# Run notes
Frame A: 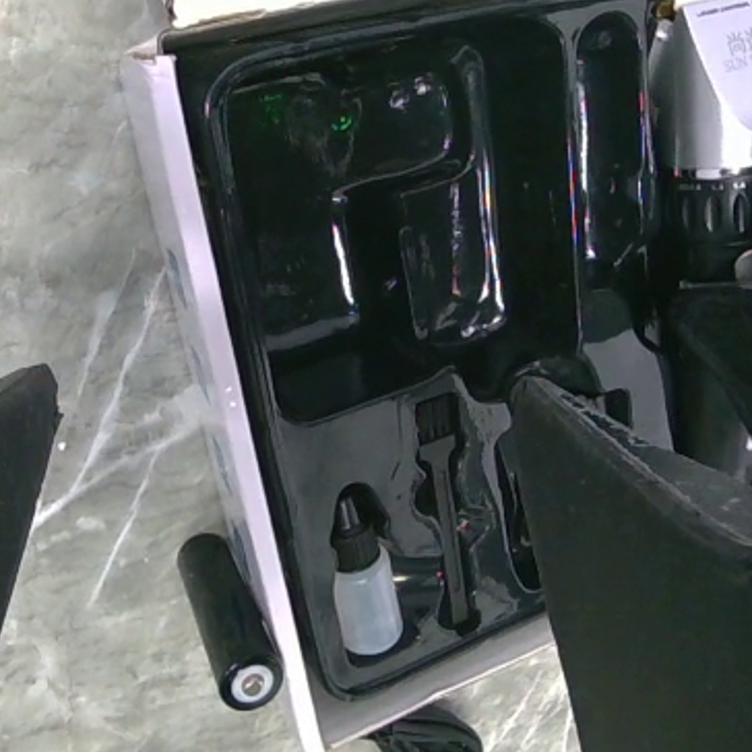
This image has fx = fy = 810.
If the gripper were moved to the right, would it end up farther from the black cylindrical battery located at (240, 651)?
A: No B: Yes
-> B
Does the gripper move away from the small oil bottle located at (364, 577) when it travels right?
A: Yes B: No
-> B
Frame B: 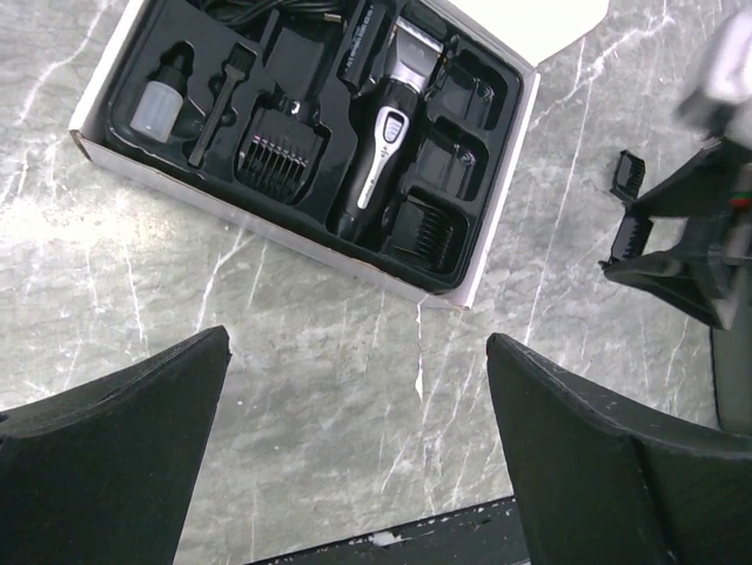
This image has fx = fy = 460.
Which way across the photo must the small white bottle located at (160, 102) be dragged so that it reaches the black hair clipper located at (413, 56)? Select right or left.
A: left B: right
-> B
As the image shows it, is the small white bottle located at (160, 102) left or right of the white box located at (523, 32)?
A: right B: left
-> B
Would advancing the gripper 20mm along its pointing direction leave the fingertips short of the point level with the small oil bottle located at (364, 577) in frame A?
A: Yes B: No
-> B
